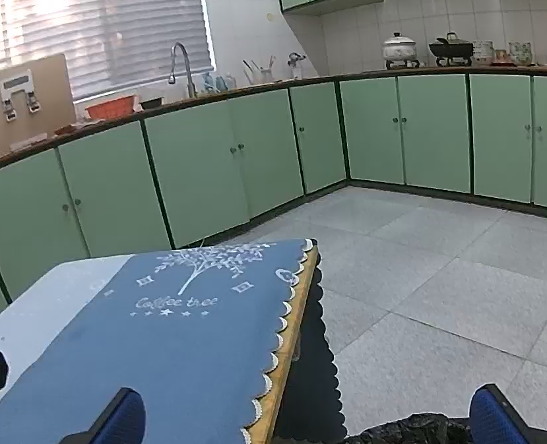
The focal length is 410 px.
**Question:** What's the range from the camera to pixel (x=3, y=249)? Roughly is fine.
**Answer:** around 5 feet

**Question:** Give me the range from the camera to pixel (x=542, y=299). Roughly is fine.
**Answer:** around 4 feet

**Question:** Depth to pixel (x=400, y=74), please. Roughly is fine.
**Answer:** around 7 feet

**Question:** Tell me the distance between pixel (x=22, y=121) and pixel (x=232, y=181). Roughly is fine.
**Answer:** around 4 feet

